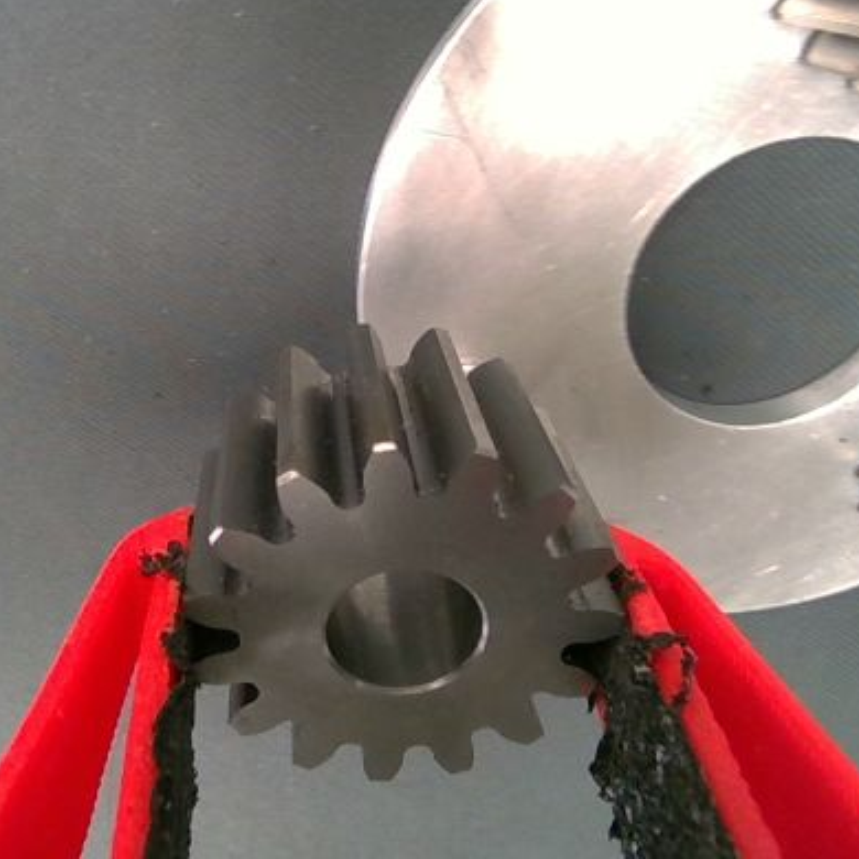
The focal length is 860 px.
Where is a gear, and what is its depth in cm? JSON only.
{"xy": [404, 556], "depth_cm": 7.6}
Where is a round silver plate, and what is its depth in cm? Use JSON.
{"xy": [624, 60], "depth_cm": 12.5}
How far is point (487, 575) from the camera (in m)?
0.077
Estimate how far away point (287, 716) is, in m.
0.086
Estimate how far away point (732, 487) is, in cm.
15.7
